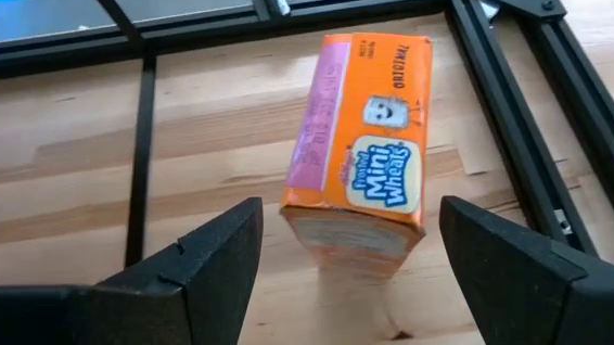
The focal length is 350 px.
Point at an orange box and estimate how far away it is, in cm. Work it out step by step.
Position in the image: (353, 213)
Opposite edges: (294, 151), (424, 156)
Apparent span = √((424 - 294)² + (156 - 151)²) = 130 px
Real span ≈ 4.0 cm
Depth = focal length × real span / apparent span = 350 × 4.0 / 130 = 10.8 cm
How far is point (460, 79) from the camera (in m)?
0.263
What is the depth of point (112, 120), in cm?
26.8
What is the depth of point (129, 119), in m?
0.268
